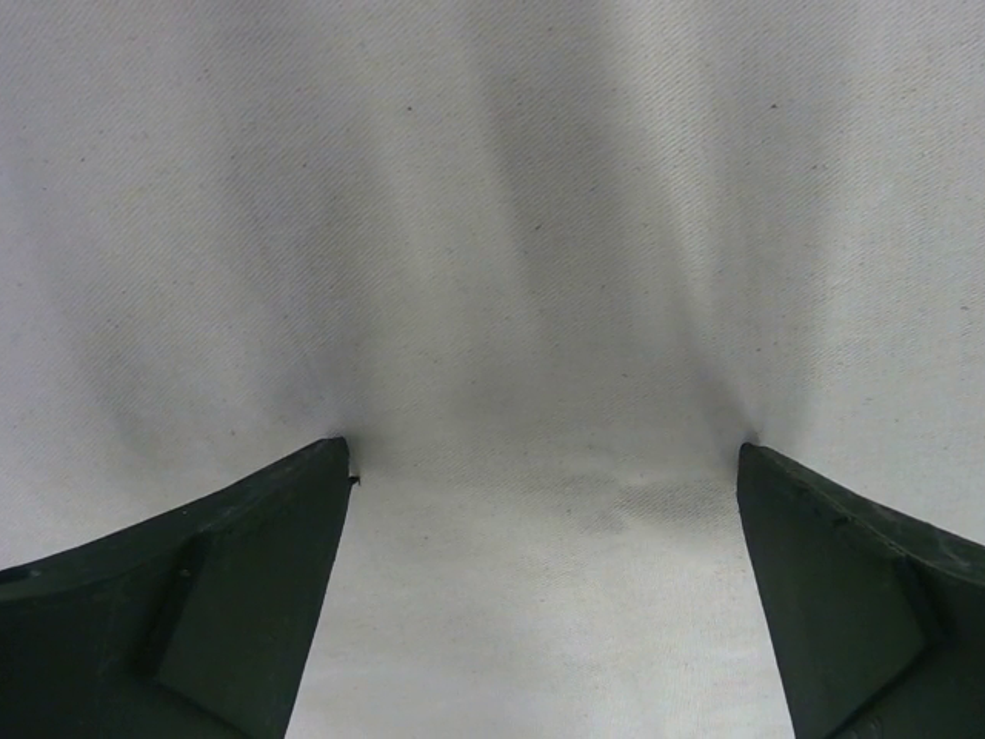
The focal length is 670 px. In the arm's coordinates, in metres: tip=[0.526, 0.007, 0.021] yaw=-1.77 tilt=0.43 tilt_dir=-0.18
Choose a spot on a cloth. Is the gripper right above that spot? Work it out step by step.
Cloth: at (545, 185)
Going straight down, the gripper lands at: (541, 453)
Error right in the picture ≈ 0.002 m
Error up in the picture ≈ 0.060 m
Picture right, in the arm's axes = (cos(yaw), sin(yaw)) = (cos(-1.77), sin(-1.77)) = (-0.198, -0.980)
Picture up, in the arm's axes = (-sin(yaw), cos(yaw)) = (0.980, -0.198)
Move = error right × picture right + error up × picture up = 0.002 × (-0.198, -0.980) + 0.060 × (0.980, -0.198) = (0.058, -0.014) m
Target = tip + move = (0.526, 0.007) + (0.058, -0.014) = (0.584, -0.007) m
Distance to move = √(0.058² + (-0.014)²) = 0.060 m
Lined up (within 0.02 m)? 0.060 ≥ 0.02, so no
